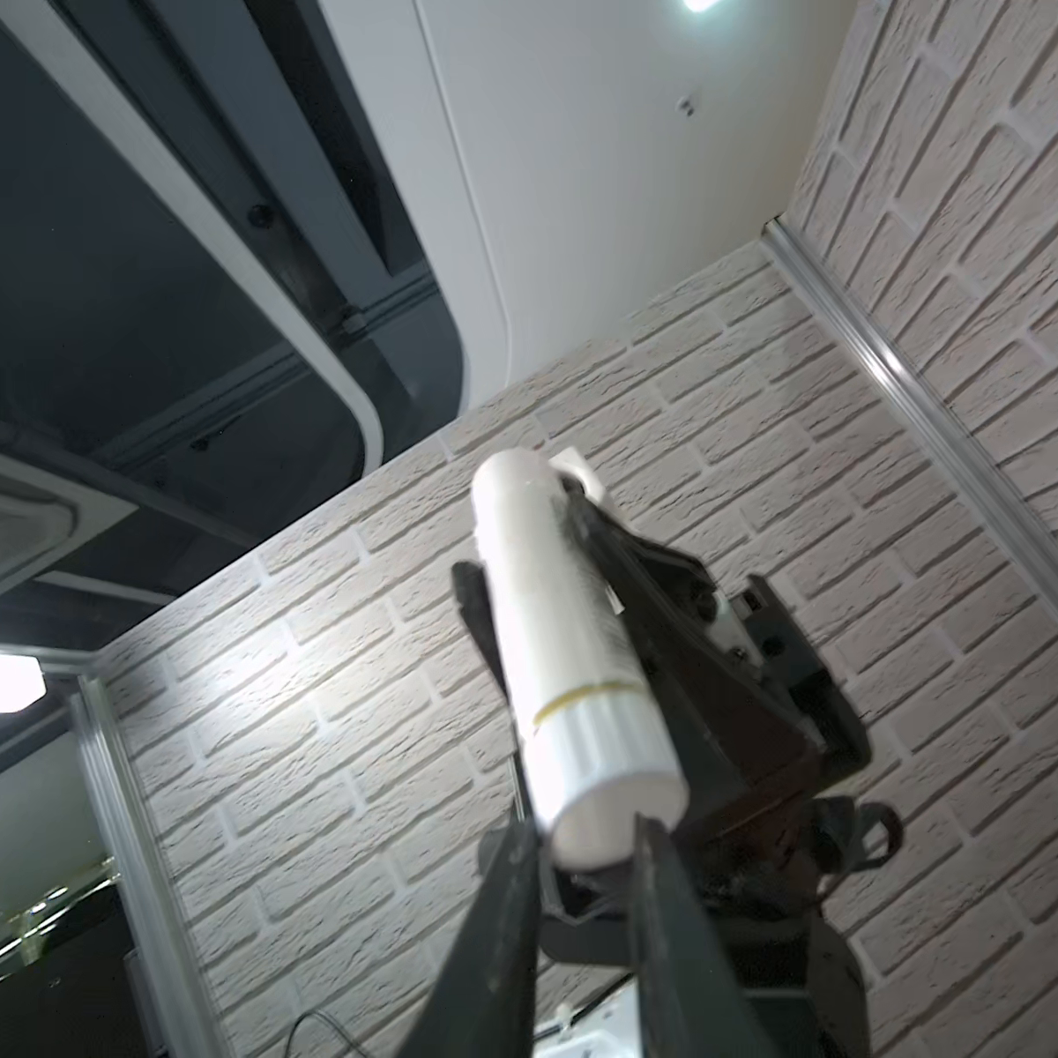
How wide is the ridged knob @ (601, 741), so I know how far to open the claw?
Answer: Around 2.2 cm.
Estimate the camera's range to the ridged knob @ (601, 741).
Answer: Around 9.1 cm.
